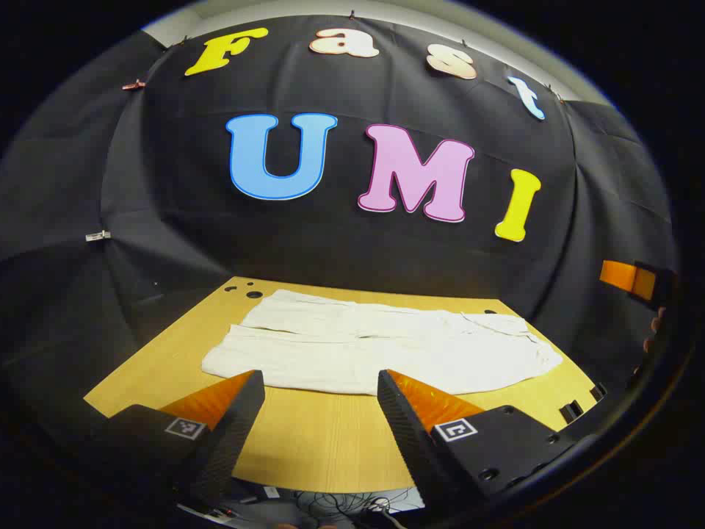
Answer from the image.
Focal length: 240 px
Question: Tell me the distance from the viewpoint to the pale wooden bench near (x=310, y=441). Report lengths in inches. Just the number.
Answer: 9.8

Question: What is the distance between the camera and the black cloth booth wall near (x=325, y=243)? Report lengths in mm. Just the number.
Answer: 734

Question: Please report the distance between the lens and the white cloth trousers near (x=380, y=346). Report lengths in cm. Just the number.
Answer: 53.1

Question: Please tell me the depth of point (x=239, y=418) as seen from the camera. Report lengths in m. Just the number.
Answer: 0.086

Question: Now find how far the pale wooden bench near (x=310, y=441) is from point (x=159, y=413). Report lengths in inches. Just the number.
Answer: 11.5

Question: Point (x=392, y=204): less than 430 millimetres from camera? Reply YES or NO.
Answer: NO

